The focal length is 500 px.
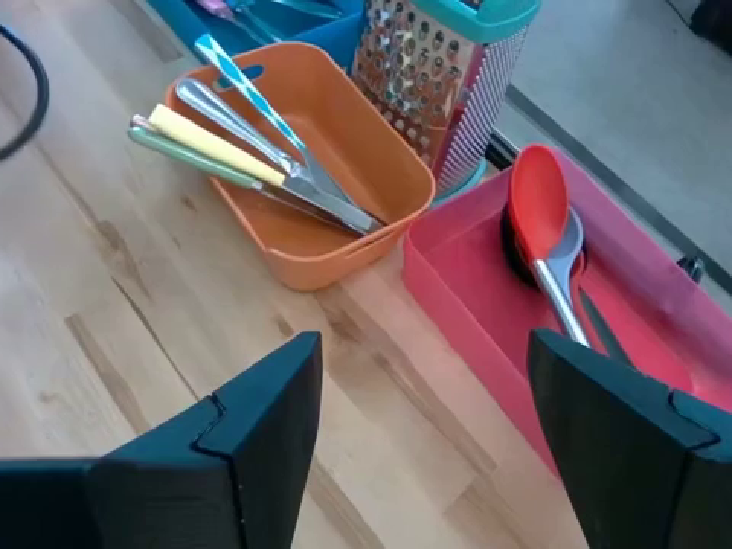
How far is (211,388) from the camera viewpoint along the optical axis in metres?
0.37

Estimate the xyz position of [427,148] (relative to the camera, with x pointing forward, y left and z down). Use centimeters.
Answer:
(41.7, -5.2, -10.6)

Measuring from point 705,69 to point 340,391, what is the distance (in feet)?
8.35

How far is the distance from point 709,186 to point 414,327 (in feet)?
6.19

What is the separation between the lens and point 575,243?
0.42 meters

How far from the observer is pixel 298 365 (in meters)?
0.09

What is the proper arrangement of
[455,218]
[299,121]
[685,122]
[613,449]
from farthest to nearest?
[685,122]
[299,121]
[455,218]
[613,449]

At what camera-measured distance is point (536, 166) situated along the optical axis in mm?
422

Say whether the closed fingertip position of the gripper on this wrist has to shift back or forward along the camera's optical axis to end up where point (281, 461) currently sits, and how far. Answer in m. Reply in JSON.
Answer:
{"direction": "back", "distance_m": 0.032}

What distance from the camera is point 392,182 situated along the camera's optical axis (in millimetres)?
430

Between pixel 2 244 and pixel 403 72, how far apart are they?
0.34 meters

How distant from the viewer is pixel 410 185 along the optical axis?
41.1cm

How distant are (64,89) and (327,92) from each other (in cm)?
25.4

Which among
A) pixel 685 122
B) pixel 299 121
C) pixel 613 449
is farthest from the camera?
pixel 685 122

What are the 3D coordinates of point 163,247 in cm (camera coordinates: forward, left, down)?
(41.8, 16.7, -2.2)

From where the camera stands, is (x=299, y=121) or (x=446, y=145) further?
(x=299, y=121)

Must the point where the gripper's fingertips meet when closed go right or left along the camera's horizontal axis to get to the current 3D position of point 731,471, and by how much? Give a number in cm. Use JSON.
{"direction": "right", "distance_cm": 2.5}

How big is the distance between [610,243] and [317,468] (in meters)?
0.32

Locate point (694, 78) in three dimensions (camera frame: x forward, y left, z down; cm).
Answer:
(209.1, -144.2, -86.0)

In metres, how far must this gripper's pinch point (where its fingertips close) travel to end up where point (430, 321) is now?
0.31

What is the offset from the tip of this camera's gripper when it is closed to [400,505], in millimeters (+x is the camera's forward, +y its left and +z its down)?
(240, -9, 145)

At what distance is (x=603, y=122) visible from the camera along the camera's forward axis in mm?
1863

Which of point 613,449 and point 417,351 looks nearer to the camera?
point 613,449

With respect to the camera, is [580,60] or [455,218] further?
[580,60]

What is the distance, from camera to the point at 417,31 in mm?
354

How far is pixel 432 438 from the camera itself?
374mm

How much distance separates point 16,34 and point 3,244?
0.25 m
